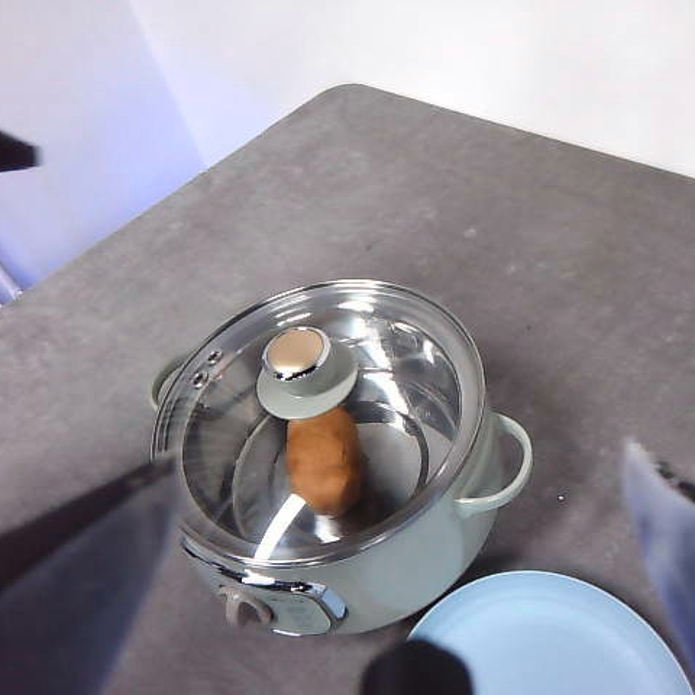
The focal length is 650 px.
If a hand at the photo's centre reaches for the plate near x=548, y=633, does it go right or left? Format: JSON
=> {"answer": "right"}
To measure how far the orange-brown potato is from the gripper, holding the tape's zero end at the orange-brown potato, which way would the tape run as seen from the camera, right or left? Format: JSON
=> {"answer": "right"}
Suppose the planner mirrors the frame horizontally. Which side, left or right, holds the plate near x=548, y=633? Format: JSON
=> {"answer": "left"}
